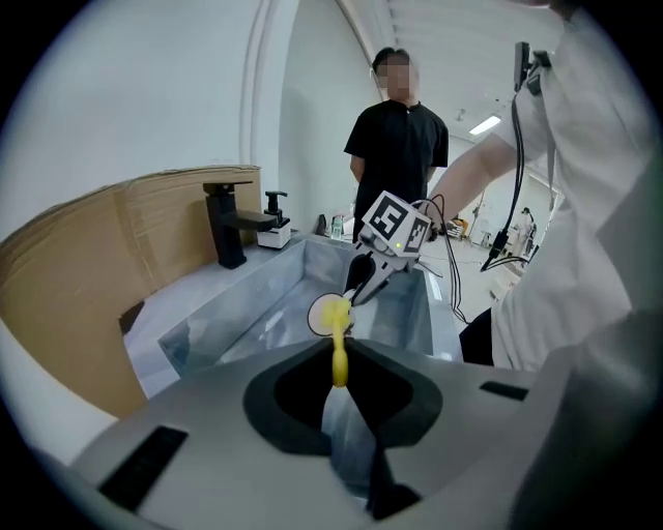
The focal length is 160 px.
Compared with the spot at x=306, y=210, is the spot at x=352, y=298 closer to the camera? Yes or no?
yes
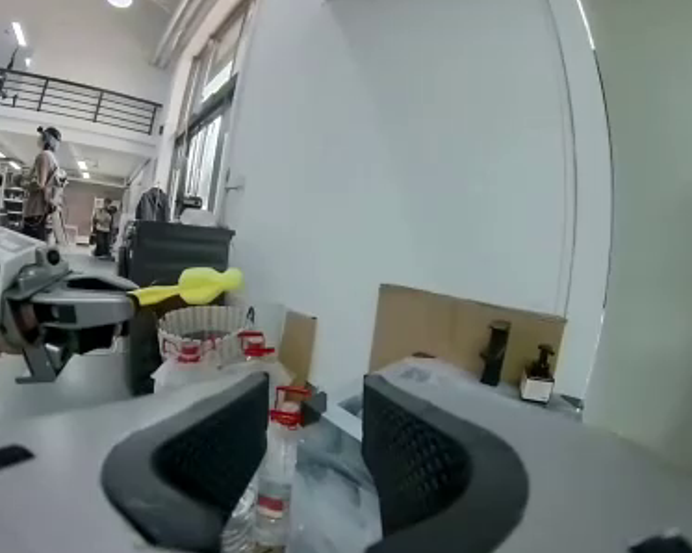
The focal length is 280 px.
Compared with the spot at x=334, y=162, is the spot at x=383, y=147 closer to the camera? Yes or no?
yes
